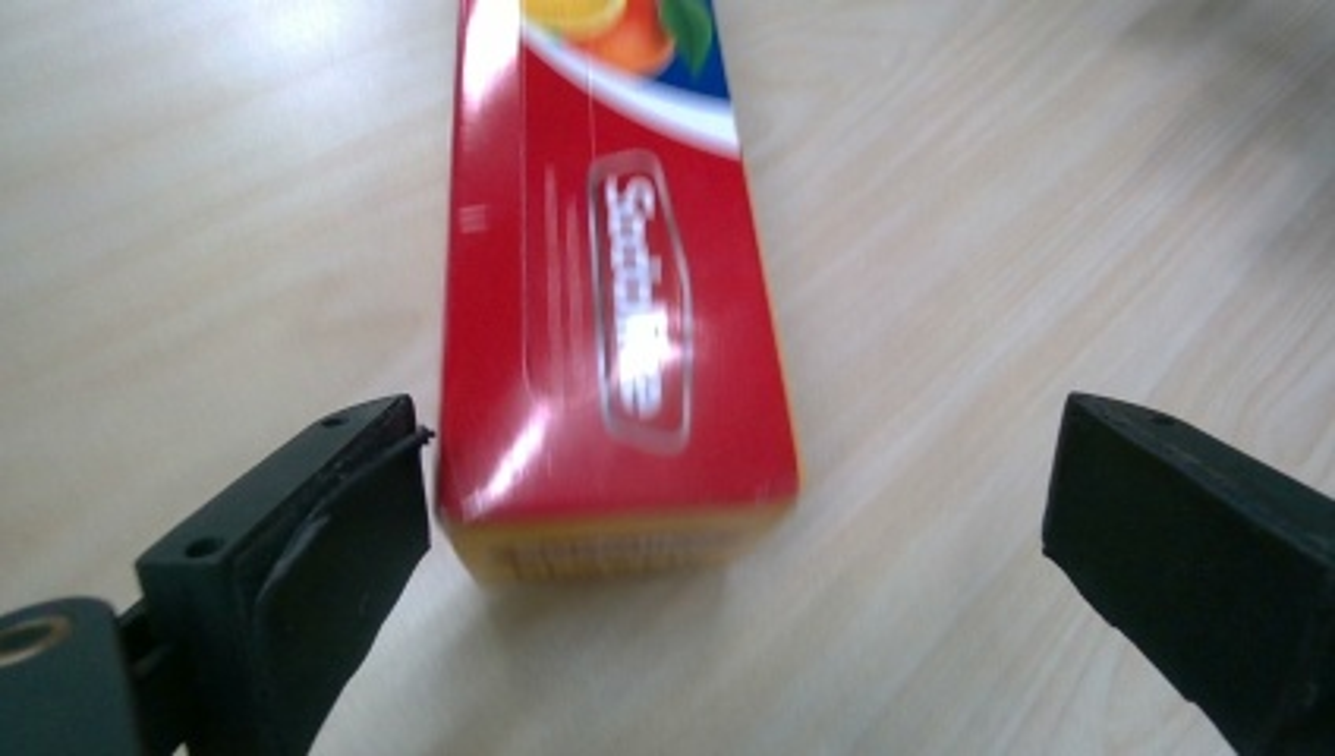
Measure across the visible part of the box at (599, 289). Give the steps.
Actual size ≈ 5.6 cm
Edge pixels: (448, 289), (763, 289)
Size in the image = 763 - 448 = 315 px
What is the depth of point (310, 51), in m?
0.19
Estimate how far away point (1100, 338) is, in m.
0.19
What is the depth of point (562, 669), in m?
0.13
